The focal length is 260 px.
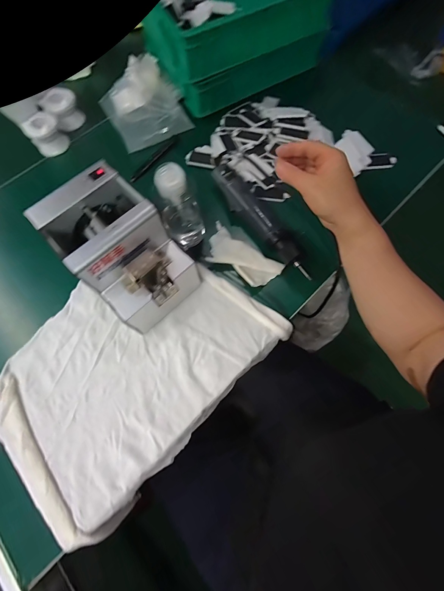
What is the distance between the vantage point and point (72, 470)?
34.8cm

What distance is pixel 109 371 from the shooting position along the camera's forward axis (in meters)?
0.399

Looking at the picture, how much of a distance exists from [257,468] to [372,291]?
0.353 meters

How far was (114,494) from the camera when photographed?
0.339m

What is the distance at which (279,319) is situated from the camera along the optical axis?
0.407 meters

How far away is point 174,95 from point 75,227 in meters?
0.419

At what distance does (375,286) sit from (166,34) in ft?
1.727

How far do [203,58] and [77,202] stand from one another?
1.139 ft

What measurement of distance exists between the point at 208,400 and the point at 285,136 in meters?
0.497

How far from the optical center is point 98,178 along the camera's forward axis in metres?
0.346

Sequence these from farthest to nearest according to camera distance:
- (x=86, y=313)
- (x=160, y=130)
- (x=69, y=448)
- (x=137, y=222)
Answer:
(x=160, y=130)
(x=86, y=313)
(x=69, y=448)
(x=137, y=222)

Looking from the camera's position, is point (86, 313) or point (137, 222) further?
point (86, 313)

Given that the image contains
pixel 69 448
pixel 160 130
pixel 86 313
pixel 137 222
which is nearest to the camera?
pixel 137 222

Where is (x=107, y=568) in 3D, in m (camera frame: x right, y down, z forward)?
(-0.357, 0.854, 0.821)

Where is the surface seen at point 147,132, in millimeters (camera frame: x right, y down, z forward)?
(-159, -348, 559)

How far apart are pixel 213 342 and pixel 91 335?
0.641 feet

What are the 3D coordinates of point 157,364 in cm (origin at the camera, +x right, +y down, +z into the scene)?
(-9.7, 10.5, 39.7)

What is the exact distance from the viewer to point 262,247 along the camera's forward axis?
45.9 centimetres

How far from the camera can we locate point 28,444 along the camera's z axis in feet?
1.176

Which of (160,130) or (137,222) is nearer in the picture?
(137,222)

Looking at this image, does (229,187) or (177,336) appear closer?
(177,336)

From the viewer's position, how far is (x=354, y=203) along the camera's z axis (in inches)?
12.69

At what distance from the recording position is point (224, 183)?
475 mm
